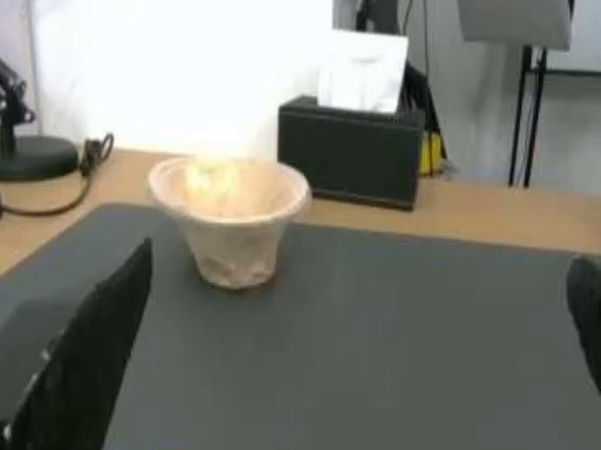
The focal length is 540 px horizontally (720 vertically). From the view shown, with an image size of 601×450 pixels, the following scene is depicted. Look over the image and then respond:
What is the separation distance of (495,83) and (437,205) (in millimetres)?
2571

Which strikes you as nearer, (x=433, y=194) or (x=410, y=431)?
(x=410, y=431)

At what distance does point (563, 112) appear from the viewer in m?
2.970

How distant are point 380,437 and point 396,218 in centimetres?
38.7

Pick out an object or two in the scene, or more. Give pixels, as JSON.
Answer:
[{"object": "bowl", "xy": [228, 217]}]

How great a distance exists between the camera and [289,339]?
1.463 ft

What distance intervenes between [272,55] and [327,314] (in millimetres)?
516

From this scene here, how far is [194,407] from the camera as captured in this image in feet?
1.213

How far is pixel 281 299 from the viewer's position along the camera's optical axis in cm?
50.1

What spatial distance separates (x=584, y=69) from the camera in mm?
2716

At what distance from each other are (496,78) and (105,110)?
2606 mm

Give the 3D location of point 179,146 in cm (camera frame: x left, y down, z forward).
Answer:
(21.3, -10.3, 97.3)

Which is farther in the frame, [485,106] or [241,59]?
[485,106]

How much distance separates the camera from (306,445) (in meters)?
0.343

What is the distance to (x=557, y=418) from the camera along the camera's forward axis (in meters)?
0.370

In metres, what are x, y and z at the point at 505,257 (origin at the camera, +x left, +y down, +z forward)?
(-0.234, 0.028, 0.611)

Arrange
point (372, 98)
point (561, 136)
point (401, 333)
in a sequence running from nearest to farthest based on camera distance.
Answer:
1. point (401, 333)
2. point (372, 98)
3. point (561, 136)

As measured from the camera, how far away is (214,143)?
3.157 ft
